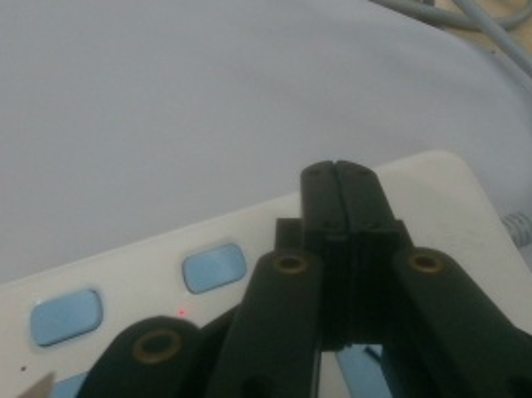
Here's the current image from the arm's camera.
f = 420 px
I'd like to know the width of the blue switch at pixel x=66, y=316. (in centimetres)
1.2
